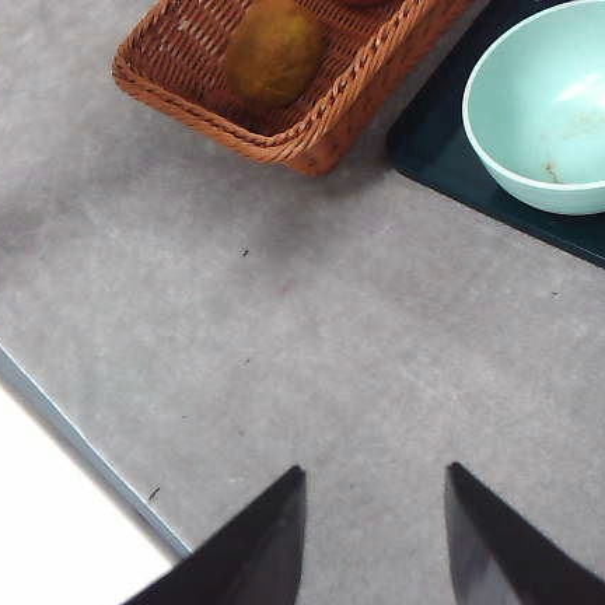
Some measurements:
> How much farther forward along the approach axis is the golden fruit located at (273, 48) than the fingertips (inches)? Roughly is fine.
It's 13 in.
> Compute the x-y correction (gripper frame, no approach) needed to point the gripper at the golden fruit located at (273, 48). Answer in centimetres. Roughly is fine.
You'd move 6 cm left and 10 cm up.
